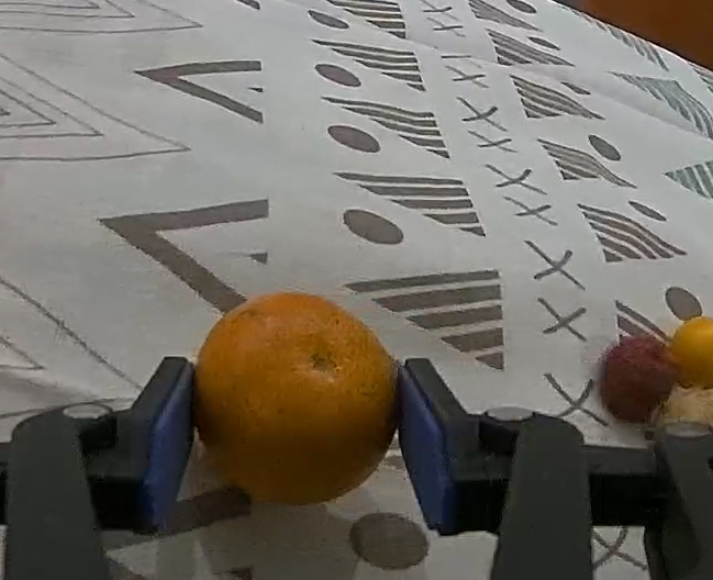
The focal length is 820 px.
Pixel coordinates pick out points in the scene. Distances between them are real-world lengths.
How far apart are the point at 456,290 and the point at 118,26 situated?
15.3cm

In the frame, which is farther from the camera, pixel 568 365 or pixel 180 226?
pixel 568 365

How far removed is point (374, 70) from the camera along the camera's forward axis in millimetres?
320

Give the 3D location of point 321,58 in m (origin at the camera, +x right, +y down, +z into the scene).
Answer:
(-0.013, -0.089, 0.308)

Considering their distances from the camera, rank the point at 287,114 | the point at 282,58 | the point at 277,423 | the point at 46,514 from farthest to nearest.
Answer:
the point at 282,58
the point at 287,114
the point at 277,423
the point at 46,514

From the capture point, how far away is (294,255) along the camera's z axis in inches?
8.57

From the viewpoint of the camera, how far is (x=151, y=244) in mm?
201

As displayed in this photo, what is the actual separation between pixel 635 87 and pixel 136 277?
1.039 feet

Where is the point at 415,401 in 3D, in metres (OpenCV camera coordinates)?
(0.010, 0.018, 0.130)

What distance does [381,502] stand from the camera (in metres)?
0.181

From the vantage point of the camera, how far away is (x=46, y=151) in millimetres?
210

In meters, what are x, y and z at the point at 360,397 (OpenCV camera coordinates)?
(0.001, 0.018, 0.134)

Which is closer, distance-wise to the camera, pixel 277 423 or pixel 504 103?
pixel 277 423

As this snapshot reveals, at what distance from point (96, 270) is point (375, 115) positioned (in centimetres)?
13.7

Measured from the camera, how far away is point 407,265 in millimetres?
231

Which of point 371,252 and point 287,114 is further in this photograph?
point 287,114

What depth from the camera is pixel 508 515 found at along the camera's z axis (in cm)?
8.3

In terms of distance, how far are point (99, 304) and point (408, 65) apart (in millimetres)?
198

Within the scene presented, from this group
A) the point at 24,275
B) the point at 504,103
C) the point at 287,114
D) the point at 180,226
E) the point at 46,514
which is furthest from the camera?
the point at 504,103

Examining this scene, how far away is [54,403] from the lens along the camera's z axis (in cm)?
16.1

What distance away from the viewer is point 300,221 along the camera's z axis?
0.747 ft

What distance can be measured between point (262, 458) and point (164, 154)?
12.3 centimetres

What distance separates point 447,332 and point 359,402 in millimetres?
95
